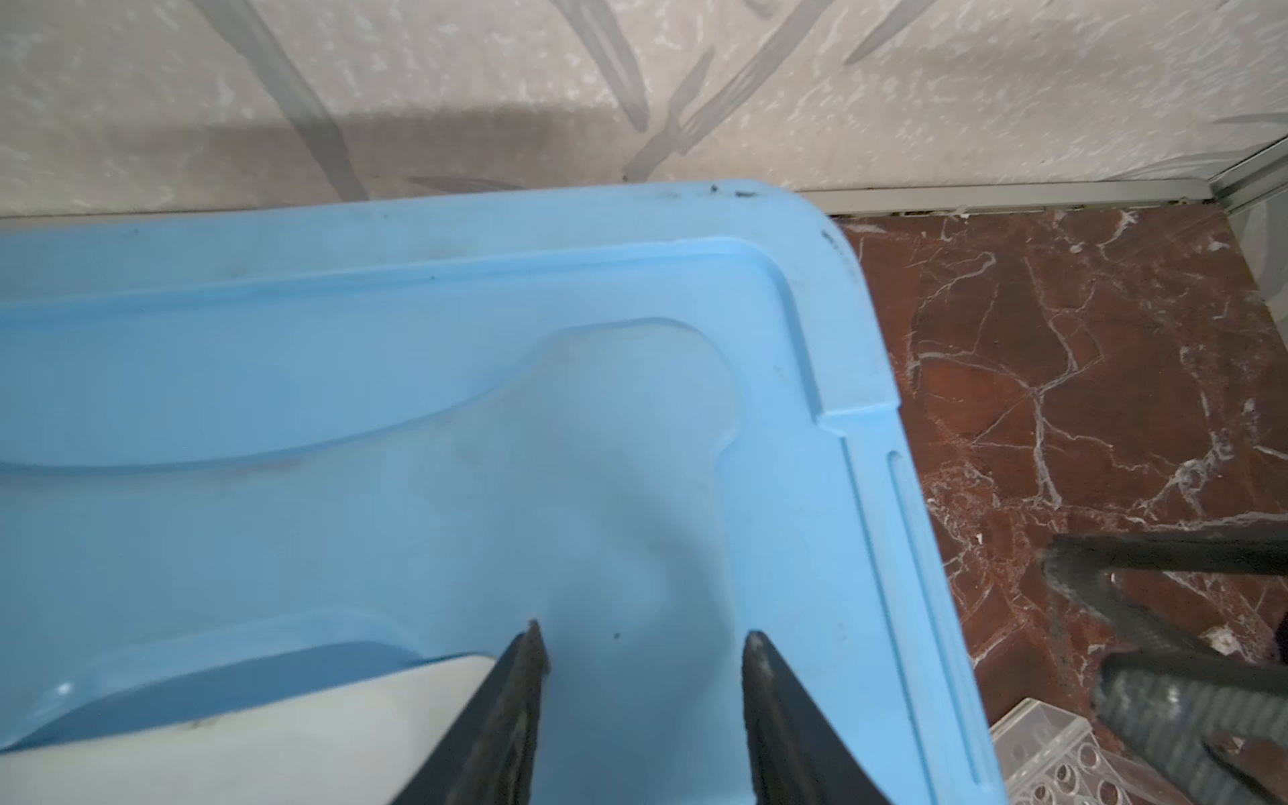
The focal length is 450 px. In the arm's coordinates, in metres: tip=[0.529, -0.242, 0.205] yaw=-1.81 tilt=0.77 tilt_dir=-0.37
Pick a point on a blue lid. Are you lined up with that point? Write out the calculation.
Blue lid: pixel (373, 431)
Going straight down, the gripper lands at: (632, 651)
Offset right in the picture ≈ -0.064 m
Offset up in the picture ≈ 0.047 m
Picture right, in the arm's axes = (cos(yaw), sin(yaw)) = (cos(-1.81), sin(-1.81)) = (-0.237, -0.972)
Picture up, in the arm's axes = (-sin(yaw), cos(yaw)) = (0.972, -0.237)
Move = offset right * picture right + offset up * picture up = -0.064 * (-0.237, -0.972) + 0.047 * (0.972, -0.237) = (0.061, 0.051) m
Target = tip + move = (0.529, -0.242) + (0.061, 0.051) = (0.590, -0.191) m
Length of the move = sqrt(0.061^2 + 0.051^2) = 0.080 m
Lined up (within 0.02 m)? 0.080 >= 0.02, so no
